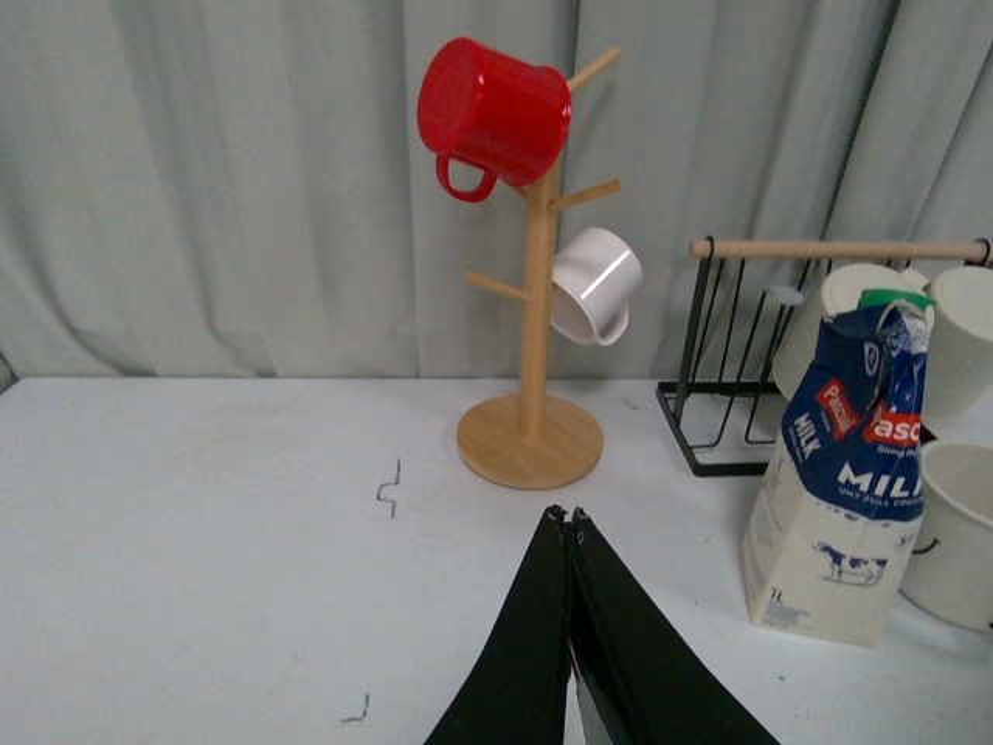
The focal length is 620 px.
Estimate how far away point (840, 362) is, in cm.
34.1
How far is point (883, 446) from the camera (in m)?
0.28
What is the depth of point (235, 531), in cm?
44.7
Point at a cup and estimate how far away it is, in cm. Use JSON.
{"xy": [494, 112], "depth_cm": 34.9}
